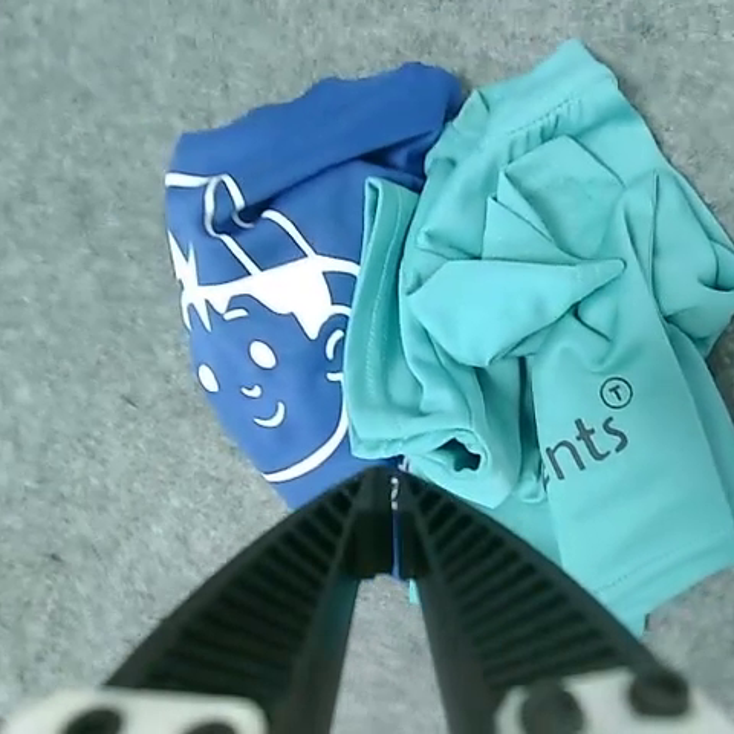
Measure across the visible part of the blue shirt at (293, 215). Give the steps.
Real size ~ 15.7 cm
Opposite edges: (235, 440), (329, 78)
Apparent size = sqrt((329 - 235)**2 + (440 - 78)**2) = 374 px
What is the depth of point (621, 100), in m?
0.272
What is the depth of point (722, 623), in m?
0.273
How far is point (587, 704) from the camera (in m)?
0.073
